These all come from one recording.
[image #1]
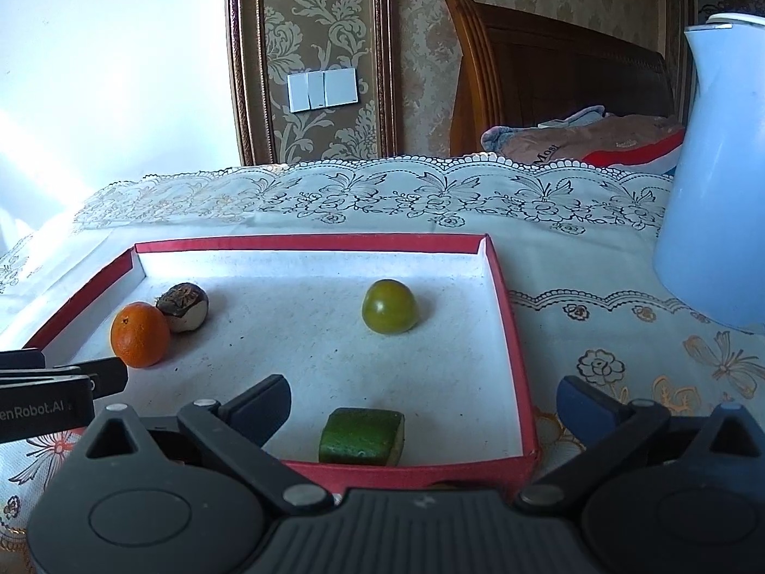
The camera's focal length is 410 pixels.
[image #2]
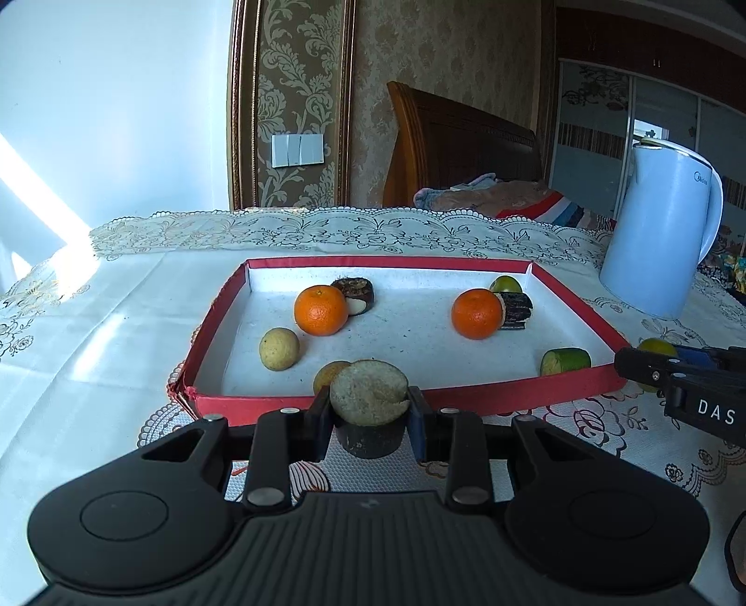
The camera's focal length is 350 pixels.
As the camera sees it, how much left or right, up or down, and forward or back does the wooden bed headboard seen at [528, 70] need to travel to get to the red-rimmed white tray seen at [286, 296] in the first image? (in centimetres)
left: 43.2, down: 68.1, back: 85.7

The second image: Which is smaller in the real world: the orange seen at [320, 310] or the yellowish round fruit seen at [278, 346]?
yellowish round fruit

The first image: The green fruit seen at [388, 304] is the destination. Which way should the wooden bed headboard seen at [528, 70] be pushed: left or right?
left

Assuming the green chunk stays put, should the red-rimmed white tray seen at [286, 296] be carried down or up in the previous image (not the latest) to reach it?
down

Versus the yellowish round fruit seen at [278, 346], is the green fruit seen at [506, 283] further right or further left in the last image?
right

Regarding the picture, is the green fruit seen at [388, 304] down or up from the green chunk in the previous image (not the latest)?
up

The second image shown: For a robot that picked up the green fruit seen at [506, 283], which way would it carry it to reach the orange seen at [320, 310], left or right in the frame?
left

